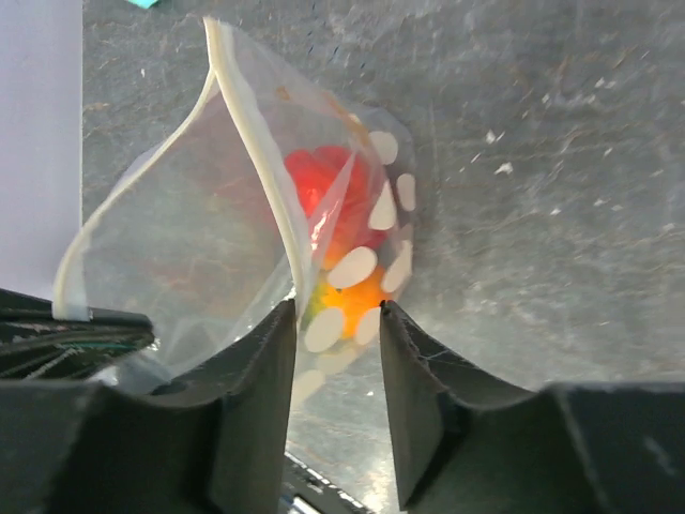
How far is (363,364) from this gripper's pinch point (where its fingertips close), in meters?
0.26

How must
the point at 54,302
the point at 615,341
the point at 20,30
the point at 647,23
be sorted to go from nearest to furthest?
the point at 54,302 → the point at 647,23 → the point at 615,341 → the point at 20,30

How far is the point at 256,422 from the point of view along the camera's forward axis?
0.08 m

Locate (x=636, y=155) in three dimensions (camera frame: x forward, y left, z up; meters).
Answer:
(0.256, -0.182, 0.064)

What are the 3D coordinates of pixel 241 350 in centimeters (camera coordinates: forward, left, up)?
(9.7, 2.4, -2.1)

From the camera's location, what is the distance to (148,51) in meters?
0.50

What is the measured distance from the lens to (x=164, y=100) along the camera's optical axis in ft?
1.62

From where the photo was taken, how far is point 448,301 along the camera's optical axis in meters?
0.34

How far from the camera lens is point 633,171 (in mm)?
258

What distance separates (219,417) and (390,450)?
0.38 meters

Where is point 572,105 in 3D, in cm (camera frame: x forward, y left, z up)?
(27.1, -15.0, 10.0)

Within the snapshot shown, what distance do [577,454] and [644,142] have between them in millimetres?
290

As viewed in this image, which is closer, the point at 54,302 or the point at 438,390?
the point at 438,390

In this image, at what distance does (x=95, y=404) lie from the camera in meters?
0.04

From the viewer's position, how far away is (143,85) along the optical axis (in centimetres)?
51.2

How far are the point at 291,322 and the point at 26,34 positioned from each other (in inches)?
27.55

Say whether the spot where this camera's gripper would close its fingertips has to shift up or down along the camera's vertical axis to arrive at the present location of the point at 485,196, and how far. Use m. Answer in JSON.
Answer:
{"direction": "up", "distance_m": 0.063}

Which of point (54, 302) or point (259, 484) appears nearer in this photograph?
point (259, 484)

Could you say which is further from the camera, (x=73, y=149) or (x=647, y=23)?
(x=73, y=149)

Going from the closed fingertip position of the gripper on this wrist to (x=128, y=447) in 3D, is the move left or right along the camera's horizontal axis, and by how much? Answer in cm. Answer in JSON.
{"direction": "left", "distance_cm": 1.9}

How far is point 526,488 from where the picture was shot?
0.04 m

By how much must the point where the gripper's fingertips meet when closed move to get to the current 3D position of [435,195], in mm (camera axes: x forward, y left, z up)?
(181, -75, 67)

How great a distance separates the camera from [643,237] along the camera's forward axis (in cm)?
26.0

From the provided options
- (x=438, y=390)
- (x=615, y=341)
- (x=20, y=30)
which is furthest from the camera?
(x=20, y=30)

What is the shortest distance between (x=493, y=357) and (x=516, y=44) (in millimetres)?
227

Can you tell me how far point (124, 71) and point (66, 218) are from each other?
292mm

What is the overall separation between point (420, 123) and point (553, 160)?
0.10 metres
